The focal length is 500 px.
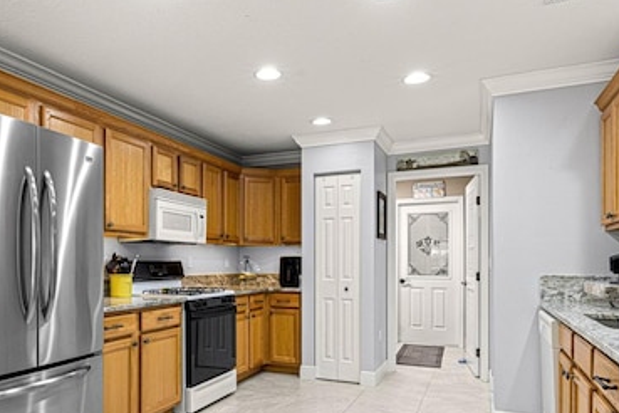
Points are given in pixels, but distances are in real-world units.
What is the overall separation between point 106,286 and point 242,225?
80.3 inches

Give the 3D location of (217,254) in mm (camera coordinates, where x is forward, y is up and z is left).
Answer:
(5617, -558, 1078)

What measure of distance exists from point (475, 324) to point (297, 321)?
2044 mm

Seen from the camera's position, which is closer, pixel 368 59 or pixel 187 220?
pixel 368 59

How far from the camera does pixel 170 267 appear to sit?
4649 millimetres

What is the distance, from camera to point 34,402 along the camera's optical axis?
2.02m

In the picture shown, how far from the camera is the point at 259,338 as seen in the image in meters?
5.15

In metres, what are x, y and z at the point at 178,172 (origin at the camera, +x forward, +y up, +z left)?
(4.50, 0.31, 1.21)

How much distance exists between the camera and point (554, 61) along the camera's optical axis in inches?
141

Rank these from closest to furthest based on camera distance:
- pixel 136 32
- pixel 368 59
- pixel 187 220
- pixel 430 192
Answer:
pixel 136 32, pixel 368 59, pixel 187 220, pixel 430 192

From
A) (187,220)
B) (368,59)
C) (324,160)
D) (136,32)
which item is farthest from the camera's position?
(324,160)

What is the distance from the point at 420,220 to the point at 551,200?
4.08 m

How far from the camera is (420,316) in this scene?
300 inches

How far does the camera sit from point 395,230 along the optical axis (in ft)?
19.0

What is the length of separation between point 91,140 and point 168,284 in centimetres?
178

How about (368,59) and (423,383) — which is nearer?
(368,59)

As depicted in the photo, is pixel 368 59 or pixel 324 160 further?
pixel 324 160

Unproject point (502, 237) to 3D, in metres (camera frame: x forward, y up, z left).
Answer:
(3.81, -0.24, -1.35)

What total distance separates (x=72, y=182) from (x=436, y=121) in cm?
352

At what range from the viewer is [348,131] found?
5111 millimetres

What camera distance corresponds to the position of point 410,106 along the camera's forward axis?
4449 mm

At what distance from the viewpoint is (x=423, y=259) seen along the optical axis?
7780 mm

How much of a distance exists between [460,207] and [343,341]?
11.3 feet
